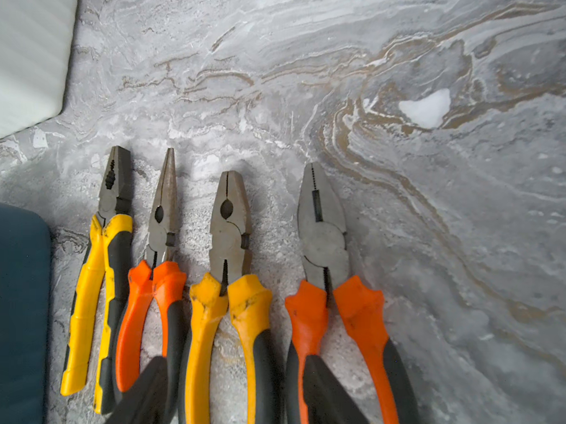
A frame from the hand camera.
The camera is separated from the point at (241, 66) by 19.4 centimeters.
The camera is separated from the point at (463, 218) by 13.8 centimeters.
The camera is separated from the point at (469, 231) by 13.7 centimeters.
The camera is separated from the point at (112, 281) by 17.8 centimeters.
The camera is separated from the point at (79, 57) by 26.9 centimeters.
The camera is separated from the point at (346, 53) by 17.0 centimeters.
